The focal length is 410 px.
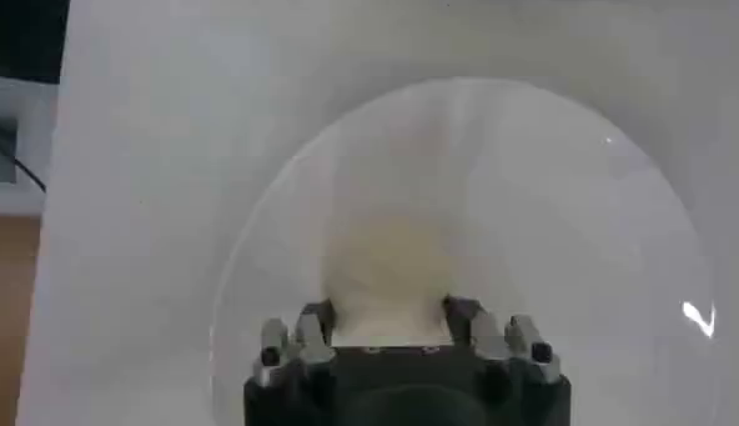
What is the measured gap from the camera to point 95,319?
0.215 metres

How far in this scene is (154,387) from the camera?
218 mm

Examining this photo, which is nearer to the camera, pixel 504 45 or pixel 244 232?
pixel 244 232

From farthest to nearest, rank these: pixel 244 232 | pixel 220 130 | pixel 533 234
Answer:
pixel 533 234
pixel 220 130
pixel 244 232

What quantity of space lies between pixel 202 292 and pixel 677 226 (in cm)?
29.0

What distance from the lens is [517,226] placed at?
0.256 metres

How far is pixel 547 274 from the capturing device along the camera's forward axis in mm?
260

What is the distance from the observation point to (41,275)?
8.35 inches

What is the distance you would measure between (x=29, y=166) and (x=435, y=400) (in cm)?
83.2

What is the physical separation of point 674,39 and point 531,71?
0.409 ft

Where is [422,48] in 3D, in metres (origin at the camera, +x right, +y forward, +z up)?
(0.034, 0.258, 0.105)

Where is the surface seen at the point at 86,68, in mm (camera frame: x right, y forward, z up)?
(-155, 221, 79)

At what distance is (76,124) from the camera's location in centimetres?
21.8

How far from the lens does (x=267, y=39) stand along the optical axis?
0.240m

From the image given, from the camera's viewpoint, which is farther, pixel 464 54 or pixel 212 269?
pixel 464 54

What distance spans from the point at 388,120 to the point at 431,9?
0.308ft

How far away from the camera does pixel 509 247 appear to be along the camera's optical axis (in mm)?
255

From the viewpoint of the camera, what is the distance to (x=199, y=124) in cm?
23.0

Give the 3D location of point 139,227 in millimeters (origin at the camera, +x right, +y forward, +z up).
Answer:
(-126, 221, -8)

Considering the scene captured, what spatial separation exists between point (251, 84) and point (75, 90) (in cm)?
9.3

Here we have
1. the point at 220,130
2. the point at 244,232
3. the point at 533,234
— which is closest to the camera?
the point at 244,232

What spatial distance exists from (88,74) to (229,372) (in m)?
0.178
